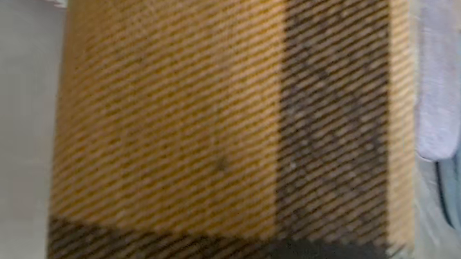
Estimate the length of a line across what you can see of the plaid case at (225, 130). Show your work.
Real size ~ 5.7 cm
Endpoints: (55, 129), (414, 132)
Size in the image = sqrt((414 - 55)**2 + (132 - 129)**2) = 359 px
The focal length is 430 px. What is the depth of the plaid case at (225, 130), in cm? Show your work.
Depth = focal length * real size / size in the image = 430 * 5.7 / 359 = 6.8 cm
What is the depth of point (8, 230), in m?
0.172
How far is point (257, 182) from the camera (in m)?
0.064
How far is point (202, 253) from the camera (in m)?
0.062
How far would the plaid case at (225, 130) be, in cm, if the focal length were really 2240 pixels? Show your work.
Depth = focal length * real size / size in the image = 2240 * 5.7 / 359 = 35.6 cm
